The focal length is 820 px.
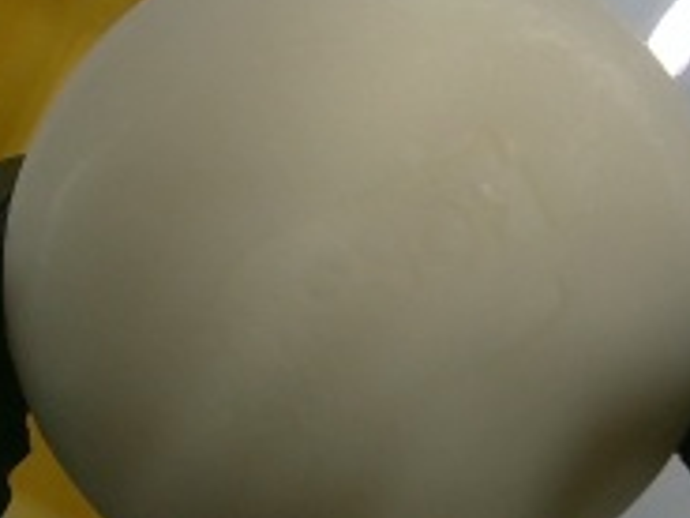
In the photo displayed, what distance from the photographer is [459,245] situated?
0.070 meters

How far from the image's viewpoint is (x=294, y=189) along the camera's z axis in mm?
68

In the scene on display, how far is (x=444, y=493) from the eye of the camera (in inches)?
3.03

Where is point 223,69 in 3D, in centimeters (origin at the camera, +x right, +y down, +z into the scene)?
(-1.0, -1.6, 6.7)

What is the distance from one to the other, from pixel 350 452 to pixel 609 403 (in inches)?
0.94

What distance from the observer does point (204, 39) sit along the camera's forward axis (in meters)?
0.068

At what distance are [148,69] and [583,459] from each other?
53mm

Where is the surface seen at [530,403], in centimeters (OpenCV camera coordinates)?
(1.6, 1.3, 7.5)

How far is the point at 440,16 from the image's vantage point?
6.7 centimetres

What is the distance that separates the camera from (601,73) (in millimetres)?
71

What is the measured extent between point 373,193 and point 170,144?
0.69 inches

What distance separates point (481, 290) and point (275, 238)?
0.018 metres

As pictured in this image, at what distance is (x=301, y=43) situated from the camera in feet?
0.217

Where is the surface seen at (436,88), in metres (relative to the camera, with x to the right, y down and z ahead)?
(0.007, -0.014, 0.067)

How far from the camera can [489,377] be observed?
0.074 meters

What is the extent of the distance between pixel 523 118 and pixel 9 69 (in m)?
0.094

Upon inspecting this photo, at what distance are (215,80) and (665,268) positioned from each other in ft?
0.141

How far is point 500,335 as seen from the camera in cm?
7.3
